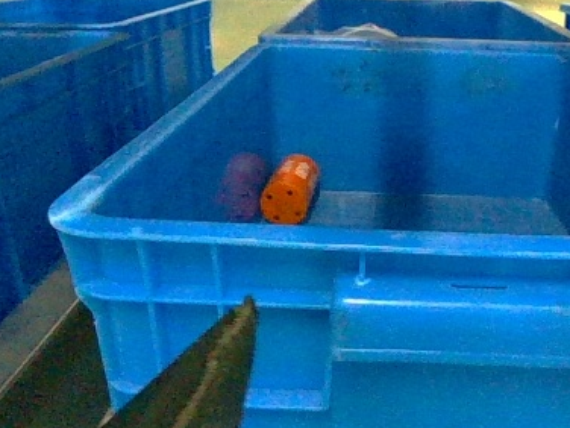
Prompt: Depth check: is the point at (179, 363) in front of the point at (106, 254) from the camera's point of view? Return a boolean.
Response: True

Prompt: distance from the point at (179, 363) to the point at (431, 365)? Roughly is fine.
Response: Approximately 0.17 metres.

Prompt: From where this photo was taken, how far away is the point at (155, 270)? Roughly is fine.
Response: I'd estimate 0.23 metres.

